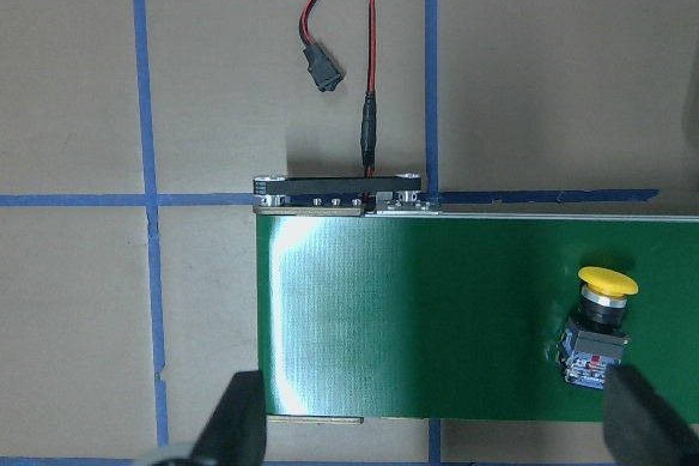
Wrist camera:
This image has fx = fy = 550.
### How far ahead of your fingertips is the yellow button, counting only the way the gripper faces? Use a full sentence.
The yellow button lies ahead of the gripper tips, along the gripper axis, by 0.213 metres.

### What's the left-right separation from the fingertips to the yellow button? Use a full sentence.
Measured sideways from the fingers, the position of the yellow button is 0.135 metres right.

